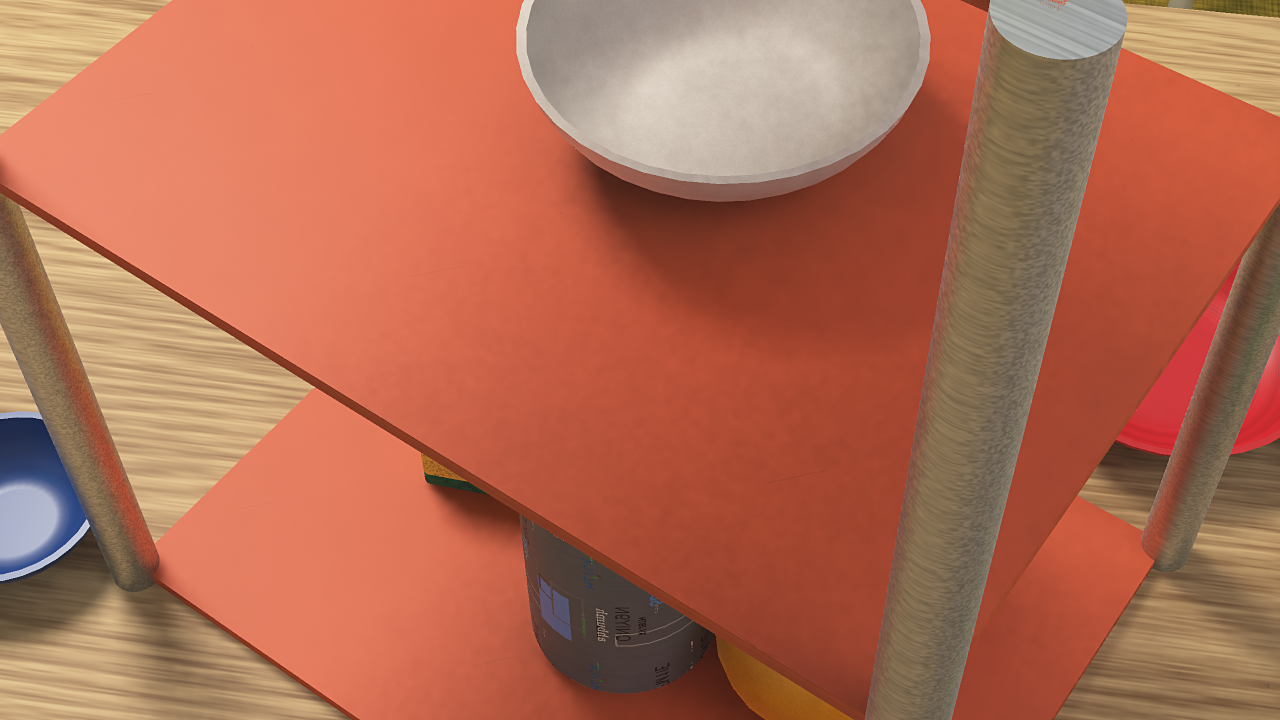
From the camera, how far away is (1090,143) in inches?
11.49

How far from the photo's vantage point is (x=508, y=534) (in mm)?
779

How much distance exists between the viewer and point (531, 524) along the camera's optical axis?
0.665 metres

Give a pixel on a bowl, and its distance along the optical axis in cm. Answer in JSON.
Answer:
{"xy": [723, 86], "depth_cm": 59.8}

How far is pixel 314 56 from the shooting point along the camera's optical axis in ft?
2.016

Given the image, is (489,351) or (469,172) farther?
(469,172)

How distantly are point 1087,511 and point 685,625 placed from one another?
0.187 m

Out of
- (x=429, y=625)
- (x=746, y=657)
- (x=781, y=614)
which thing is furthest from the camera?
(x=429, y=625)

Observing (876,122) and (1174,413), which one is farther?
(1174,413)

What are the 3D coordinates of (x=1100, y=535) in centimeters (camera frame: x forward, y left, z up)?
(77.6, -18.7, -7.1)

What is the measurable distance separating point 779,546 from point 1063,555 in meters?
0.304

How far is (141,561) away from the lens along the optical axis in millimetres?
758

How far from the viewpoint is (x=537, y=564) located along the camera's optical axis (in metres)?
0.684

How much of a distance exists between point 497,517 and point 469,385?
259 mm

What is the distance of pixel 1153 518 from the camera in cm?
75.4

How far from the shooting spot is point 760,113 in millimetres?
591

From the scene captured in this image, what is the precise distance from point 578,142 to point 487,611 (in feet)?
0.892

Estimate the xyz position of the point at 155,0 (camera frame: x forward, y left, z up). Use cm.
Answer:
(98.8, 25.1, 18.6)
